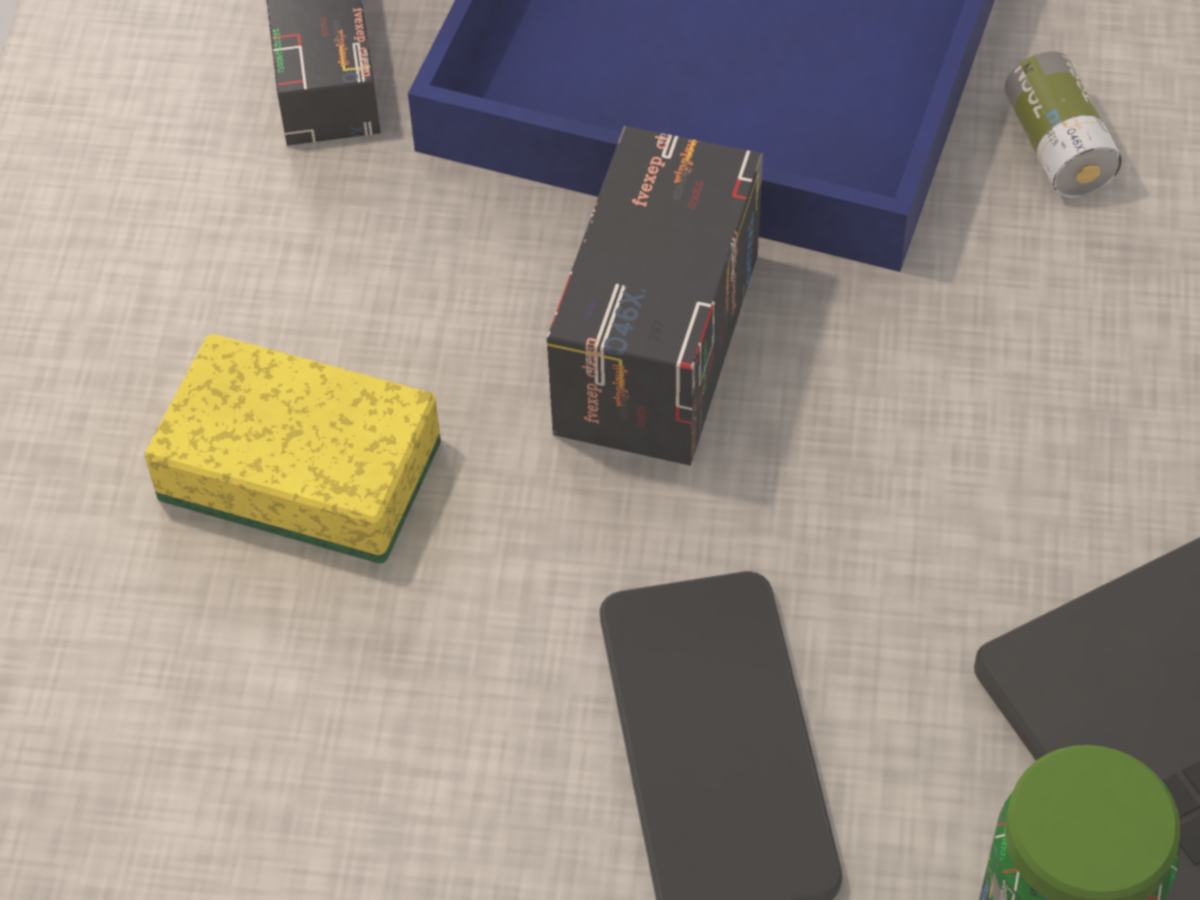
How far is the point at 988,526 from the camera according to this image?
3.537 feet

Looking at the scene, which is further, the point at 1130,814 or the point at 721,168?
the point at 721,168

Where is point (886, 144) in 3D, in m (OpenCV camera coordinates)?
(0.132, -0.141, 1.193)

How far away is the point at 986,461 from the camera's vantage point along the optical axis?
1096 millimetres

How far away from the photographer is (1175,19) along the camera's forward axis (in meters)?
1.238

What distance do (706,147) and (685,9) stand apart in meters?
0.162

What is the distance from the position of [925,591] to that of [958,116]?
260mm

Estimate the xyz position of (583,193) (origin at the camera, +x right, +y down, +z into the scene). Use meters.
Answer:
(-0.008, -0.117, 1.184)

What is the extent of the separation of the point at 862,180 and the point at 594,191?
122mm

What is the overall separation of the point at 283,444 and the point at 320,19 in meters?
0.237

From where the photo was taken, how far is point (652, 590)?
105.4cm

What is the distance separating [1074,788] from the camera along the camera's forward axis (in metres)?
0.885

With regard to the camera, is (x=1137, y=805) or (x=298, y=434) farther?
(x=298, y=434)

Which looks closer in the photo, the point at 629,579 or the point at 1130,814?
the point at 1130,814

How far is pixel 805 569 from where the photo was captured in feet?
3.504

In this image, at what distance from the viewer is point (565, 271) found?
1.159 m

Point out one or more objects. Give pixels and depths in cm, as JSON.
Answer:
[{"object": "phone", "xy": [718, 742], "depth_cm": 101.4}, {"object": "battery", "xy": [1062, 124], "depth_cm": 116.0}]

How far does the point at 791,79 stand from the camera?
3.994 feet
